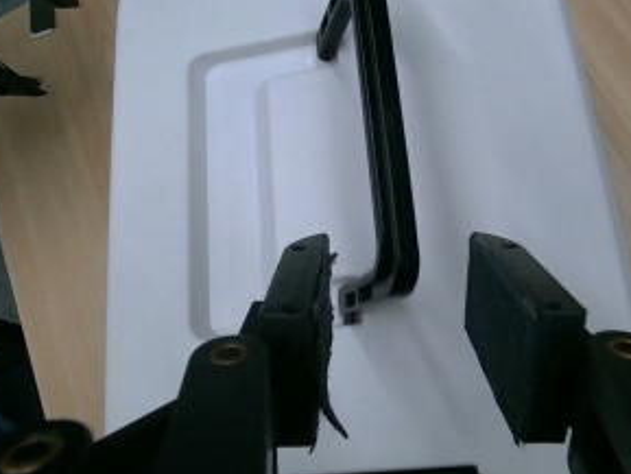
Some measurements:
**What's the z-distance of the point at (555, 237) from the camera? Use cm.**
14.5 cm or so.

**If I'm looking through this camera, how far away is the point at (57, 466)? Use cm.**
About 5.6 cm from the camera.

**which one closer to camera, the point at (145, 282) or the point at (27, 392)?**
The closer one is the point at (145, 282).

